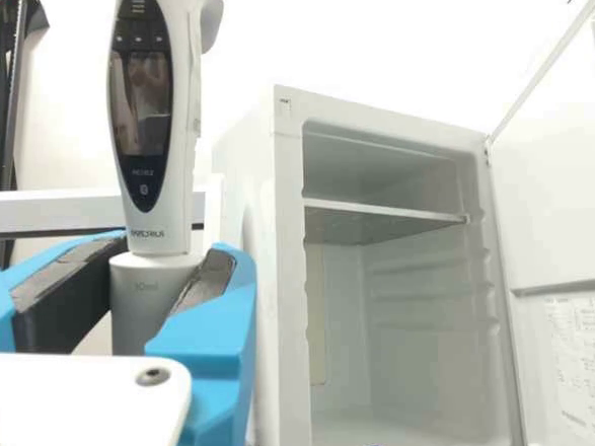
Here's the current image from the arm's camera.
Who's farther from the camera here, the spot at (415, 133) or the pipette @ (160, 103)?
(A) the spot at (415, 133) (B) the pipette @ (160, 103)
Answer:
(A) the spot at (415, 133)
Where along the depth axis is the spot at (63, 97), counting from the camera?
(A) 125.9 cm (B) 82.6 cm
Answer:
(A) 125.9 cm
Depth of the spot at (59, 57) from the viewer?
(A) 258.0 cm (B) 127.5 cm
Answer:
(B) 127.5 cm
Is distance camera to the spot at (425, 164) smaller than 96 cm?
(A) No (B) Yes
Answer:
(B) Yes
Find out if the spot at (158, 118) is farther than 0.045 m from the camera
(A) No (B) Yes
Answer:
(B) Yes
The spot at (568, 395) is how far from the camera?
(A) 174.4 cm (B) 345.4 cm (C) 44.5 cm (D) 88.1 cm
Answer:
(C) 44.5 cm
